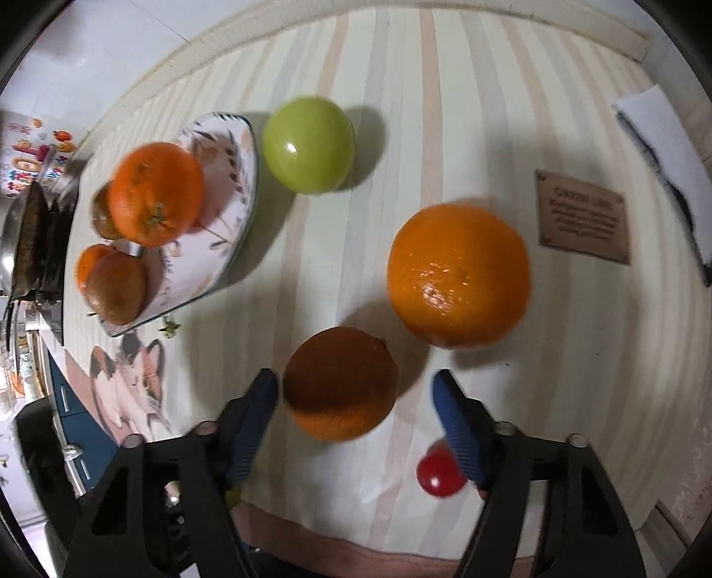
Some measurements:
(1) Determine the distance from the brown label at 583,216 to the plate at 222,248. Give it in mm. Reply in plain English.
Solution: The distance of the brown label at 583,216 from the plate at 222,248 is about 235mm.
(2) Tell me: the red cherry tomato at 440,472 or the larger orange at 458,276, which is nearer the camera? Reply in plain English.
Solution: Between the red cherry tomato at 440,472 and the larger orange at 458,276, the one more in the foreground is the larger orange.
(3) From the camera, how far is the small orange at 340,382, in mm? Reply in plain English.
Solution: From where the picture was taken, the small orange at 340,382 is about 108mm away.
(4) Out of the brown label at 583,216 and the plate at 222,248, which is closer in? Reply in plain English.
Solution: Between the brown label at 583,216 and the plate at 222,248, the lens is nearest to the brown label.
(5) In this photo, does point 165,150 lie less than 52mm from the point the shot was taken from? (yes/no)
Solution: No
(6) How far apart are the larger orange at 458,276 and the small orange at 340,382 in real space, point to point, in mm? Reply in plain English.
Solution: The larger orange at 458,276 and the small orange at 340,382 are 62mm apart.
